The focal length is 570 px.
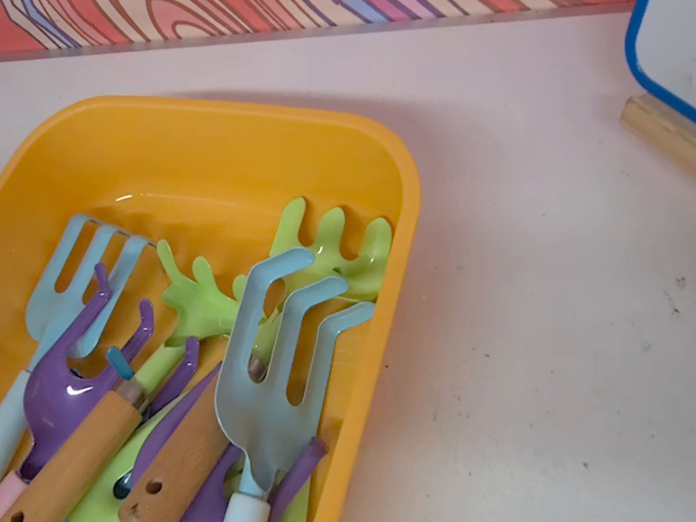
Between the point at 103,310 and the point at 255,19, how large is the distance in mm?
272

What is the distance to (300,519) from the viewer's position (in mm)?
235

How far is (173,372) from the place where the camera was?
0.292 metres

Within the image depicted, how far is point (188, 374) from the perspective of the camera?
0.290 metres

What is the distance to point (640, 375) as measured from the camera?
0.263m

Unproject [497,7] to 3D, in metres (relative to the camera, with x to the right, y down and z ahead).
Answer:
(0.104, -0.166, 0.421)

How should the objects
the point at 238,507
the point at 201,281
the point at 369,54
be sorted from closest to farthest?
the point at 238,507 < the point at 201,281 < the point at 369,54

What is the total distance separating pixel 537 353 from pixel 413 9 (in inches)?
10.61

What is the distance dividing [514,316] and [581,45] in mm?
180

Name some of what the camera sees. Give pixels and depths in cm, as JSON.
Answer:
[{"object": "light-blue hand rake", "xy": [271, 386], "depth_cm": 24.9}]

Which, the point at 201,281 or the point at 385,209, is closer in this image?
the point at 385,209

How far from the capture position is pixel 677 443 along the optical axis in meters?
0.246

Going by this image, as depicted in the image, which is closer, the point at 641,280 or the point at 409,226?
the point at 409,226

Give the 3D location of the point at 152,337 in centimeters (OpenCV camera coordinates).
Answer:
(-11.1, 4.1, 31.1)

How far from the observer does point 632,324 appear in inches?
10.86

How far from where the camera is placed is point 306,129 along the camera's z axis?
0.295 m

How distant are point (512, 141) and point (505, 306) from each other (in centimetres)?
10.2

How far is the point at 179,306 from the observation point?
31.7 centimetres
